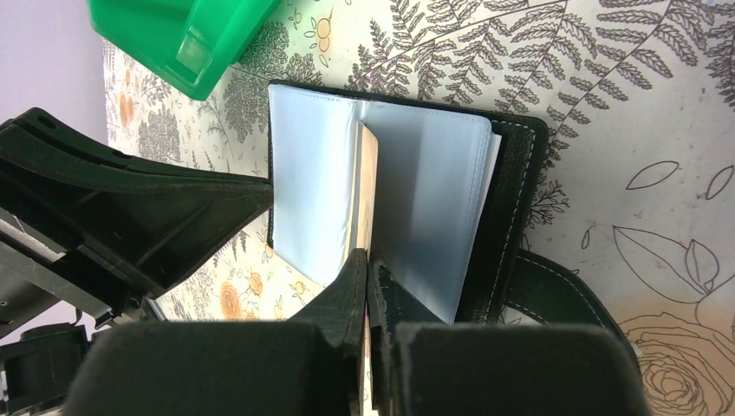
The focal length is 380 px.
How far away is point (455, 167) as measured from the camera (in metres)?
0.13

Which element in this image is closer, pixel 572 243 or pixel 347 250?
pixel 572 243

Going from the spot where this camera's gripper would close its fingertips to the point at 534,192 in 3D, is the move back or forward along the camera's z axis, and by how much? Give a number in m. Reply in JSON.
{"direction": "back", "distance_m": 0.032}

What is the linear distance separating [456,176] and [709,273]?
71 millimetres

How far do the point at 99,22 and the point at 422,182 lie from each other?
0.21 meters

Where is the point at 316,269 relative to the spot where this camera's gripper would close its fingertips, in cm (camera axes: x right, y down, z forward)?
(-2.7, 1.1, 4.3)

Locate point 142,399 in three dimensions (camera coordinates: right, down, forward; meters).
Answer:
(-0.018, 0.015, 0.030)

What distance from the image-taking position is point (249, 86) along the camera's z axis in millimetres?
248

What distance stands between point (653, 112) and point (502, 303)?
2.75 inches

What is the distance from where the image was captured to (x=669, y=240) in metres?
0.10

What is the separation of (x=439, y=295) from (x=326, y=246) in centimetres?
6.7

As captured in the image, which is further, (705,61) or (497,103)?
(497,103)

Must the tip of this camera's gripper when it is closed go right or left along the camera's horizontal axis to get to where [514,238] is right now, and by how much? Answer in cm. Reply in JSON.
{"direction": "right", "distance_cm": 4.6}

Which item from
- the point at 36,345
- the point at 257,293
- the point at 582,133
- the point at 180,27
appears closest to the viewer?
the point at 582,133

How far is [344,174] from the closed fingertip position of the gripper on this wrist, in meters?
0.04

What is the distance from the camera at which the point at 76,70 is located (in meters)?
0.57

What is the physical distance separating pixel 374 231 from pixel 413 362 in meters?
0.13

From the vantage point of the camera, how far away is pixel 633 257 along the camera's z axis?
0.340ft

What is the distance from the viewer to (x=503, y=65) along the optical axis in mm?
124

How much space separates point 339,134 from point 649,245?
118 mm

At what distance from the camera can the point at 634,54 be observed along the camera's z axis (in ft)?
0.32

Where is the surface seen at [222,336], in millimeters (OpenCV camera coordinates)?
(-13, 11, 33)

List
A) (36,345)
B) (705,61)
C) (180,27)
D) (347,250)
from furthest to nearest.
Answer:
1. (36,345)
2. (180,27)
3. (347,250)
4. (705,61)

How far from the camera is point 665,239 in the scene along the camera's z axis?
9.8 cm

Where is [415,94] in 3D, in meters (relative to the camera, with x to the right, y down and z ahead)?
(0.018, -0.047, 0.151)

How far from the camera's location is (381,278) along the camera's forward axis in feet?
0.36

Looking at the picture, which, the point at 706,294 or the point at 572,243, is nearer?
the point at 706,294
